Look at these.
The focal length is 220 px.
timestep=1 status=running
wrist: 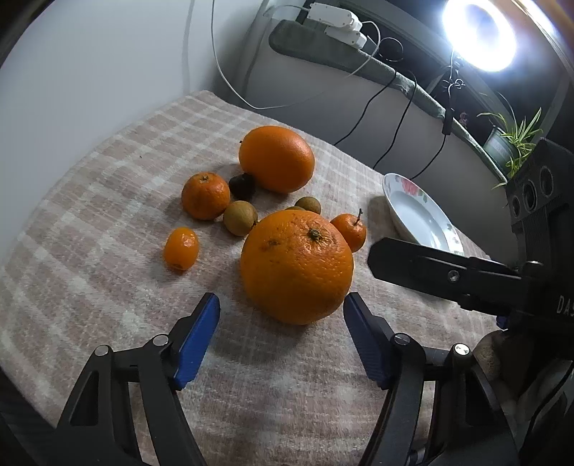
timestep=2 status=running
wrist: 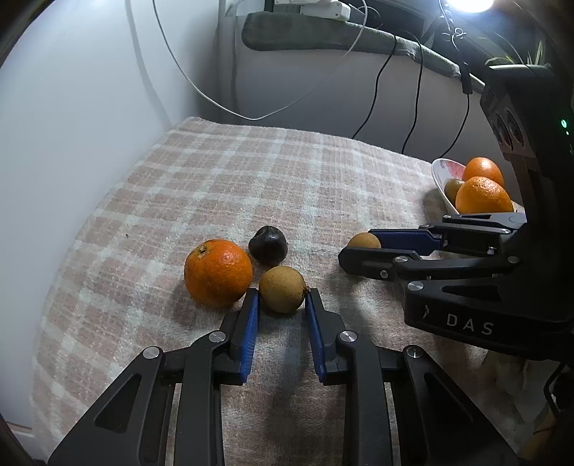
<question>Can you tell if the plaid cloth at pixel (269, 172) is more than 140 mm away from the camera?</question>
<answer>Yes.</answer>
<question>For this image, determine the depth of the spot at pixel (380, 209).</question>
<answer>Around 192 mm.</answer>
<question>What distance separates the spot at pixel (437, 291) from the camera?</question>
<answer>Around 67 mm.</answer>
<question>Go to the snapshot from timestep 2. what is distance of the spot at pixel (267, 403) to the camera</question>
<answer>Around 88 mm.</answer>
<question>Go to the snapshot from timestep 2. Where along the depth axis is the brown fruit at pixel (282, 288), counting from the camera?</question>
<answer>Around 108 mm.</answer>
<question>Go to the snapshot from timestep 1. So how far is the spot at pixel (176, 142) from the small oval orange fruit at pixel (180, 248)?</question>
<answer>Around 158 mm.</answer>
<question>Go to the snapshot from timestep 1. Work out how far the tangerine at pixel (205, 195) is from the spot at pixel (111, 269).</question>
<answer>Around 86 mm.</answer>
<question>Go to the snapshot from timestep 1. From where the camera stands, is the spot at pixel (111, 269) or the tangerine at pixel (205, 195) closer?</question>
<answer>The spot at pixel (111, 269).</answer>
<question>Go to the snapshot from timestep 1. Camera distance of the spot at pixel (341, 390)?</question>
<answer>Around 120 mm.</answer>
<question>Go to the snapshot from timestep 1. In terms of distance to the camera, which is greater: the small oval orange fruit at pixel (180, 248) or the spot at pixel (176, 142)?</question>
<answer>The spot at pixel (176, 142).</answer>
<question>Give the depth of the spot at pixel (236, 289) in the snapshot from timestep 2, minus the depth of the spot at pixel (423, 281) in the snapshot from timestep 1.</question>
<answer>37 mm.</answer>
